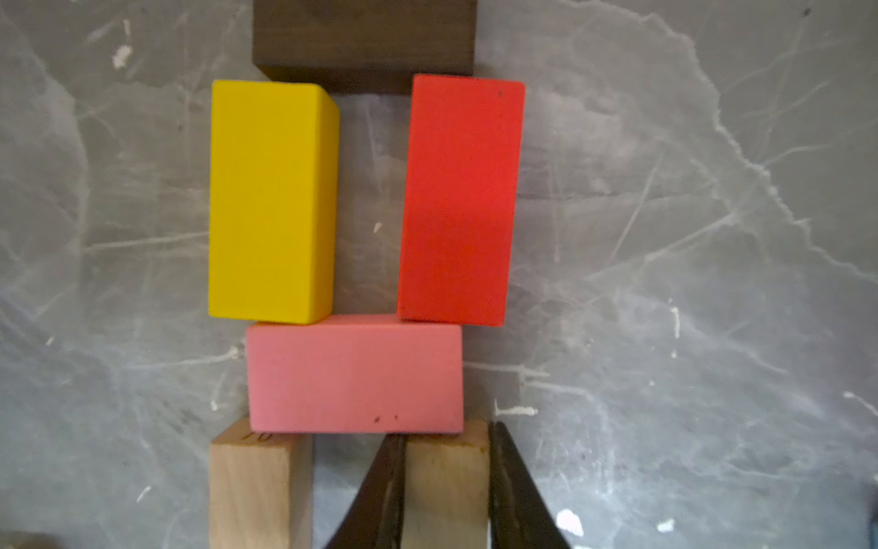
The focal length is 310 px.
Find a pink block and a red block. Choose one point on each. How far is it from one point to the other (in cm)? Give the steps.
Pink block: pixel (355, 372), depth: about 8.4 cm
Red block: pixel (468, 113), depth: about 8.0 cm
Offset in the image plane: about 7.2 cm
Depth offset = 8.4 - 8.0 = 0.4 cm
Straight-line distance = sqrt(offset in the image plane^2 + depth offset^2) = sqrt(7.2^2 + 0.4^2) = 7.2 cm
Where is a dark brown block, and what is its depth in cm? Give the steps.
Pixel: (355, 46)
Edges: (253, 46), (473, 46)
Size in pixels = 473 - 253 = 220 px
Real size: about 5.9 cm
Distance from the camera = focal length * real size / size in pixels = 310 * 5.9 / 220 = 8.3 cm
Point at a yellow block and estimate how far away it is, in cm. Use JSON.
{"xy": [272, 121], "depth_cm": 8.2}
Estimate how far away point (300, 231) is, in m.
0.08
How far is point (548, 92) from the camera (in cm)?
9.3
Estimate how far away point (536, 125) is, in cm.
9.3
